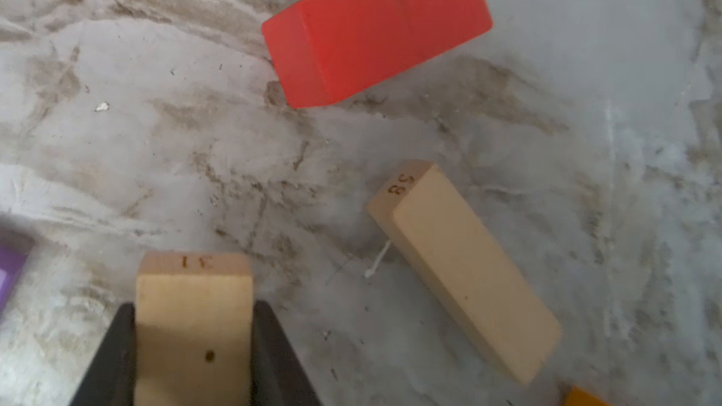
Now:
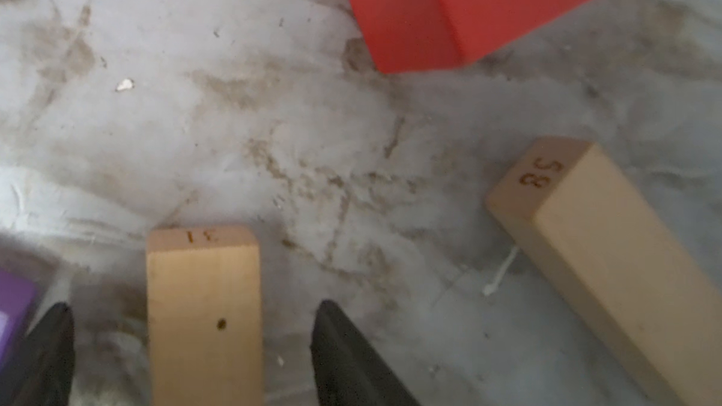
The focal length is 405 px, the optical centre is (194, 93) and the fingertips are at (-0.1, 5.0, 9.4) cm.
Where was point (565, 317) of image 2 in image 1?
[425, 296]
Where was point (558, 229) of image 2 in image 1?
[408, 224]
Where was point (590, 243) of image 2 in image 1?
[430, 236]
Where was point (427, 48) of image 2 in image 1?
[312, 91]
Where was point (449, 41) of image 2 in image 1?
[322, 88]
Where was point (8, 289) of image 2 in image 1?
[5, 260]
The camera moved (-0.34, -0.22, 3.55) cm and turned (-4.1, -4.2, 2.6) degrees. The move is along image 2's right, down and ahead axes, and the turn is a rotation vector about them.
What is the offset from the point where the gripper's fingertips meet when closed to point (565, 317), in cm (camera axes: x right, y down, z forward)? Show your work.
In image 1: (425, 296)
Lens distortion: small
With the camera's turn undone = (425, 296) rotated by (4.1, 4.2, -2.6) degrees = (466, 258)
Parallax in x = 466 − 565 = -99 px
Pixels from centre = 466 − 194 = 272 px
Depth = (focal length × move right − pixels from centre × move ahead) / parallax = (405 × (-0.34) − 272 × 3.55) / (-99) = (-137.7 − 965.6) / (-99) = -1103.3 / (-99) = 11.1 cm
Right of the camera ≈ 10.2 cm
Down from the camera ≈ 5.8 cm
Offset = (right, down, depth) − fingertips = (10.2, 5.8, 11.1) − (-0.1, 5.0, 9.4) = (10.3, 0.8, 1.7) cm
Between the fingers? no
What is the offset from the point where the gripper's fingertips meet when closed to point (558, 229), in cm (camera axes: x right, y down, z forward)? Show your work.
In image 1: (408, 224)
Lens distortion: small
With the camera's turn undone = (408, 224) rotated by (4.1, 4.2, -2.6) degrees = (448, 187)
Parallax in x = 448 − 558 = -110 px
Pixels from centre = 448 − 194 = 254 px
Depth = (focal length × move right − pixels from centre × move ahead) / parallax = (405 × (-0.34) − 254 × 3.55) / (-110) = (-137.7 − 901.7) / (-110) = -1039.4 / (-110) = 9.4 cm
Right of the camera ≈ 8.5 cm
Down from the camera ≈ 3.0 cm
Offset = (right, down, depth) − fingertips = (8.5, 3.0, 9.4) − (-0.1, 5.0, 9.4) = (8.6, -2.0, 0.0) cm
Between the fingers? no
